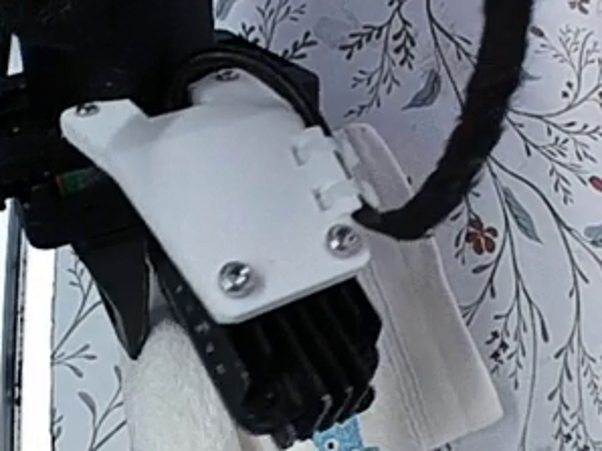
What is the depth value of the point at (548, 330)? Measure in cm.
28.2
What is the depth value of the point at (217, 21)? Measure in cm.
32.0
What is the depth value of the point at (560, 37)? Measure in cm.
32.7
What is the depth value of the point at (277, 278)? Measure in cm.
13.4
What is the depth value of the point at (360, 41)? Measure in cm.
32.0
